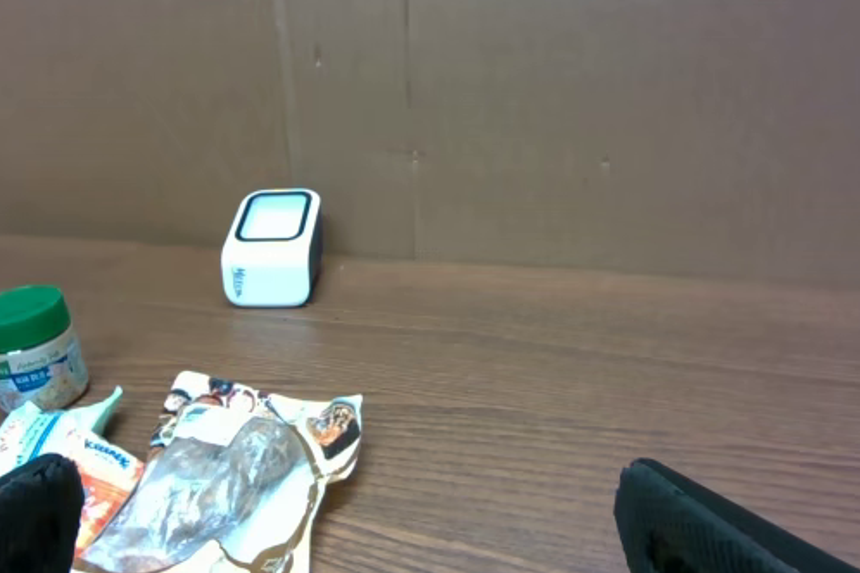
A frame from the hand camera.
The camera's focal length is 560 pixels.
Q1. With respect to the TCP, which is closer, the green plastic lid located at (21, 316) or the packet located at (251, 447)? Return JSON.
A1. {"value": "packet"}

